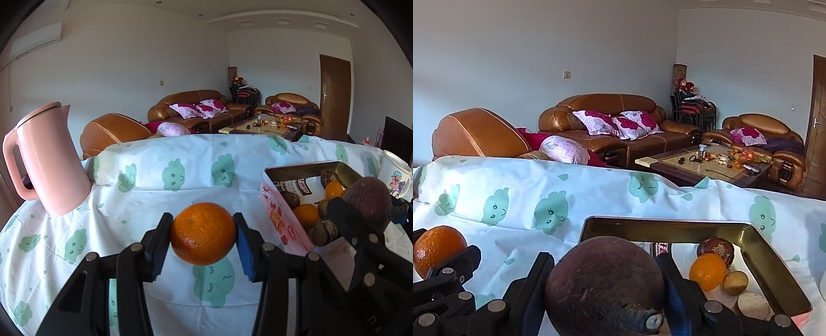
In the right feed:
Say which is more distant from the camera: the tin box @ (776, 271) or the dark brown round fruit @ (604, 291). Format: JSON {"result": "tin box"}
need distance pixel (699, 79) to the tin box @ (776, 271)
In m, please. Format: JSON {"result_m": 4.57}
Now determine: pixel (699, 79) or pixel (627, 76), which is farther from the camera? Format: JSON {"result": "pixel (699, 79)"}
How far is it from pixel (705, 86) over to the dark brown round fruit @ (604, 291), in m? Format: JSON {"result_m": 4.64}
